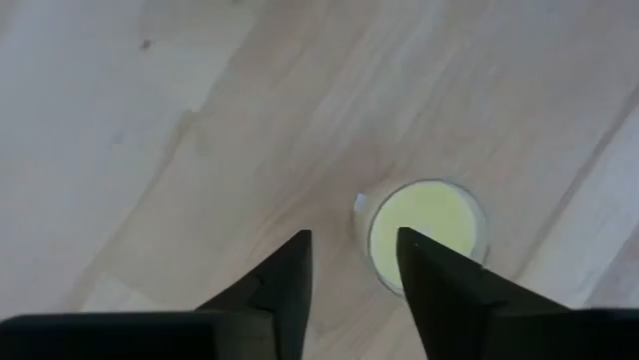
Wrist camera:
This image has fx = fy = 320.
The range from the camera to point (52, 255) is 6.4 in.
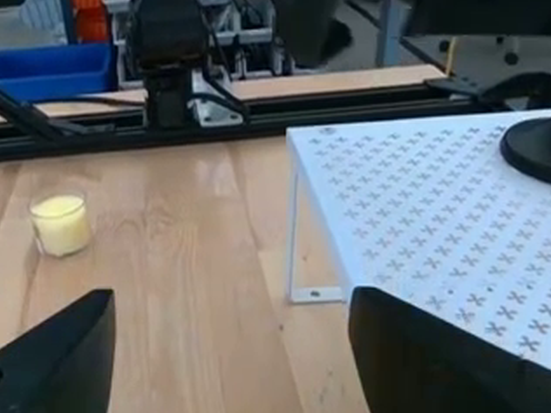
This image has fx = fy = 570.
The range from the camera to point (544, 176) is 12.4 in.
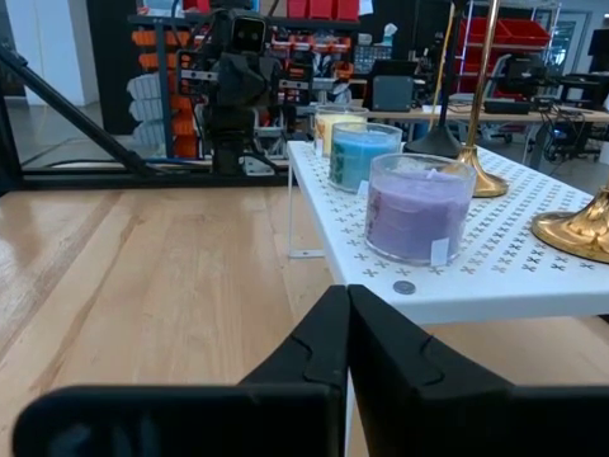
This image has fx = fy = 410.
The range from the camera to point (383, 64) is 91.7 in.
